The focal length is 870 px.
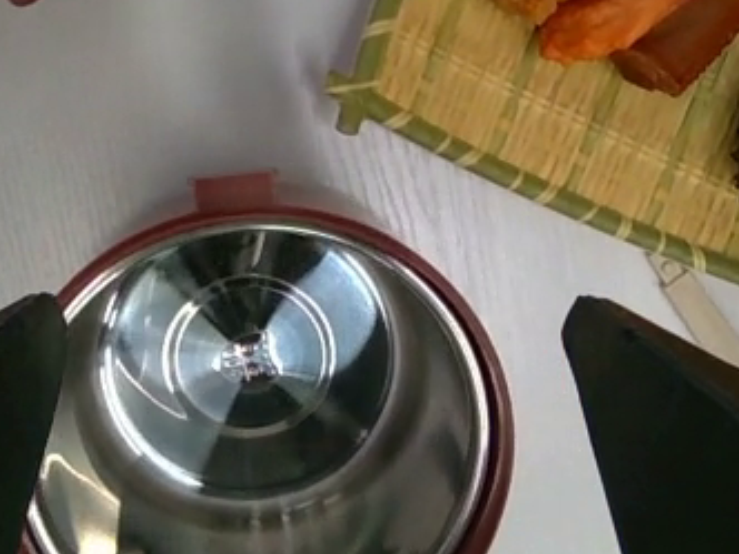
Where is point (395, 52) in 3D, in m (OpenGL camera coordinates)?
(0.009, 0.079, -0.299)

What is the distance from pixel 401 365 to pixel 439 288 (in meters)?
0.092

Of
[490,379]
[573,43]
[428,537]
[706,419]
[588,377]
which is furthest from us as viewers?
[573,43]

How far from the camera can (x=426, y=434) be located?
0.978ft

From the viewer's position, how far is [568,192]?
328mm

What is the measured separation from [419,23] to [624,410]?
0.205 metres

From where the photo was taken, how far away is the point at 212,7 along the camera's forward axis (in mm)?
303

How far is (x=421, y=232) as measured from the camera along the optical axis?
333 mm

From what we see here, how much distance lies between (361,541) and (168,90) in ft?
0.557

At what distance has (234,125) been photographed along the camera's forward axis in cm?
31.3

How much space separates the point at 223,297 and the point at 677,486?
0.228m

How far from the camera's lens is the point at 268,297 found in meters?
0.321

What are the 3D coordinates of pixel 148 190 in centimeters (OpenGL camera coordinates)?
(-8.1, 3.2, -31.4)

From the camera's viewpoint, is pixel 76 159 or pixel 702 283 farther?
pixel 702 283

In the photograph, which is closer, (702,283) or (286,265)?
(286,265)

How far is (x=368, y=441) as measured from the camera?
1.097 ft

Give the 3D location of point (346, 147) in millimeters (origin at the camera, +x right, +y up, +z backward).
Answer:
(-9, 48, -321)

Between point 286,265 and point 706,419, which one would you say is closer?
point 706,419

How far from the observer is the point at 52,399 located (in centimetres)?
14.3

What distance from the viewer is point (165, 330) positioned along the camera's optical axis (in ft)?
1.042

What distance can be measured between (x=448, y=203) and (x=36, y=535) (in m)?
0.181

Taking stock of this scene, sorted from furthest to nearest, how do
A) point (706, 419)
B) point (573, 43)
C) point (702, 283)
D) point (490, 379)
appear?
point (702, 283)
point (573, 43)
point (490, 379)
point (706, 419)

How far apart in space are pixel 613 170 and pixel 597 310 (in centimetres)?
20.0
